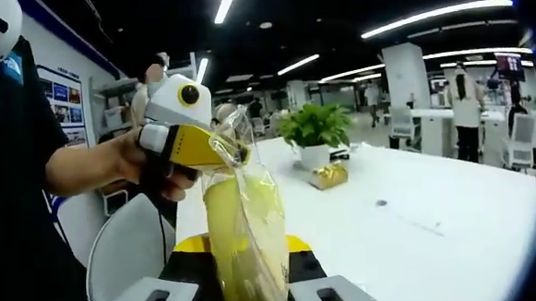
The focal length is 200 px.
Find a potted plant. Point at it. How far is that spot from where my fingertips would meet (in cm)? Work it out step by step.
Where the fingertips would meet: at (259, 226), depth ≈ 12.8 cm
Potted plant: at (315, 127), depth ≈ 81.2 cm
Ahead = object depth − fingertip depth = 81.2 − 12.8 = 68.4 cm
Right of the fingertips ≈ 30.9 cm
Down from the fingertips ≈ -14.0 cm
Total distance = √(ahead² + right² + down²) = √(68.4² + 30.9² + (-14.0)²) = 76.4 cm
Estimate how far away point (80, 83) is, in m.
1.904
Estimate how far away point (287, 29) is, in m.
3.200
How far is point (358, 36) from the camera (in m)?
3.302
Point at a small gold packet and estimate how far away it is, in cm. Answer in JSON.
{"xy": [331, 174], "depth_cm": 67.5}
